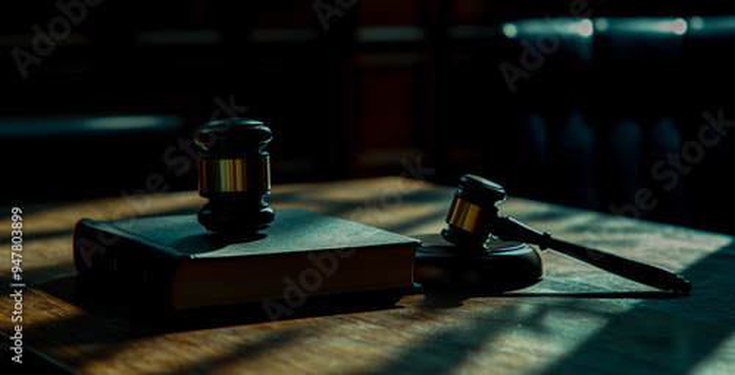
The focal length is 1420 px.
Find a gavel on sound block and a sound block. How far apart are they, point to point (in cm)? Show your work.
Gavel on sound block: pixel (488, 222), depth ~ 118.9 cm
Sound block: pixel (477, 266), depth ~ 118.7 cm
Offset across the image ~ 3.8 cm
Depth offset = 118.9 - 118.7 = 0.2 cm
Straight-line distance = sqrt(offset across the image**2 + depth offset**2) = sqrt(3.8**2 + 0.2**2) = 3.8 cm
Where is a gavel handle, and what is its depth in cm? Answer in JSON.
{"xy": [593, 256], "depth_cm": 117.3}
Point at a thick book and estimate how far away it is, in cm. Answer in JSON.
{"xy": [244, 262], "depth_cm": 107.7}
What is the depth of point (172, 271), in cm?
105.9
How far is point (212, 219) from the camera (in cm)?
115.8
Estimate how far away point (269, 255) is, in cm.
108.4
